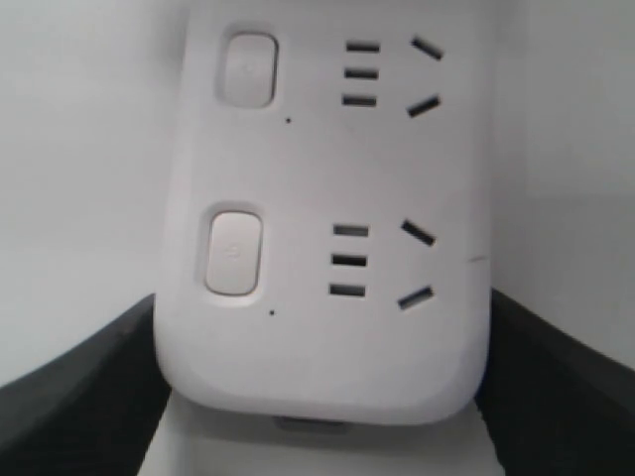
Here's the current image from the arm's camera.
Along the viewing direction, how far away is the spot at (x=325, y=202)?
A. 293 mm
B. 61 mm
C. 174 mm
D. 104 mm

D

Tell me the distance from the viewpoint to the spot at (x=273, y=238).
A. 23 mm
B. 102 mm
C. 48 mm

B

From this vantage point, how far off is the spot at (x=144, y=188)?
A. 139 mm
B. 81 mm

A

Order the spot at (x=368, y=218) and the spot at (x=256, y=428) by distance to the camera: which is closest?
A. the spot at (x=256, y=428)
B. the spot at (x=368, y=218)

B

Range to the spot at (x=321, y=87)?
A. 64 mm
B. 316 mm
C. 109 mm
D. 185 mm

C

Camera-to-spot at (x=180, y=328) range?
A. 100 mm
B. 47 mm

A

Distance, the spot at (x=180, y=328) to the spot at (x=273, y=238)?
A. 26 mm
B. 12 mm

A

